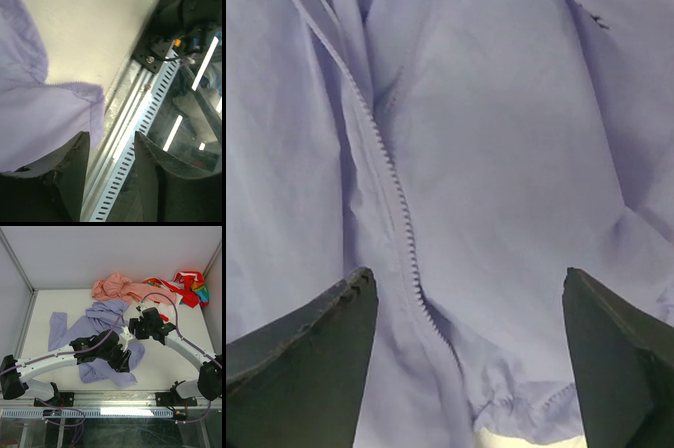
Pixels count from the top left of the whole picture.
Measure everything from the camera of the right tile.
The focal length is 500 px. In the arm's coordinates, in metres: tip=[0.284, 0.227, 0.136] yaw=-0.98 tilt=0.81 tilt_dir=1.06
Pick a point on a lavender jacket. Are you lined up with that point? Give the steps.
Lavender jacket: at (498, 140)
Going straight down, the gripper lands at: (546, 232)
Error right in the picture ≈ -0.023 m
Error up in the picture ≈ 0.039 m
Picture right, in the arm's axes = (cos(yaw), sin(yaw)) = (cos(-0.98), sin(-0.98)) = (0.557, -0.830)
Picture up, in the arm's axes = (-sin(yaw), cos(yaw)) = (0.830, 0.557)
Move = error right * picture right + error up * picture up = -0.023 * (0.557, -0.830) + 0.039 * (0.830, 0.557) = (0.020, 0.041) m
New position = tip + move = (0.284, 0.227) + (0.020, 0.041) = (0.304, 0.268) m
Length of the move = sqrt(0.020^2 + 0.041^2) = 0.046 m
Lined up (within 0.02 m)? 0.046 >= 0.02, so no
